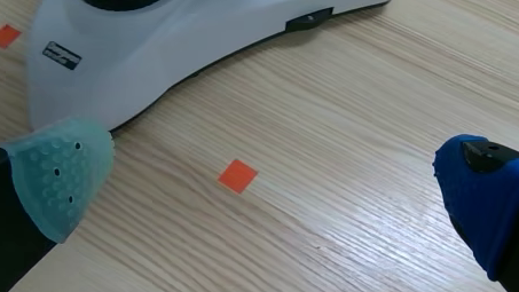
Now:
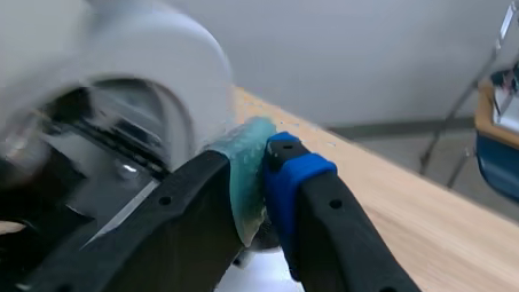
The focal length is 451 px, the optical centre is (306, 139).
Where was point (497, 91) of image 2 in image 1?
out of view
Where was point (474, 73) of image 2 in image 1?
out of view
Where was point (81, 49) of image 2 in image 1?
out of view
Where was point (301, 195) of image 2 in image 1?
on the gripper
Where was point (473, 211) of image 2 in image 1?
out of view
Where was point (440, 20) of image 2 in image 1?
out of view
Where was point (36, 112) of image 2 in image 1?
out of view
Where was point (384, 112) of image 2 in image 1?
out of view
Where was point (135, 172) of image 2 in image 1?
out of view
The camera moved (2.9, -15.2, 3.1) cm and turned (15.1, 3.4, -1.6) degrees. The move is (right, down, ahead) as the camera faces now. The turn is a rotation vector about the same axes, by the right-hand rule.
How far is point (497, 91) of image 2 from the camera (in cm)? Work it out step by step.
Match in image 1: out of view, so can't triangulate
Depth ≈ 111.7 cm
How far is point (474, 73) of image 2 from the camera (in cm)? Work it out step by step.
Match in image 1: out of view, so can't triangulate
Depth ≈ 147.6 cm
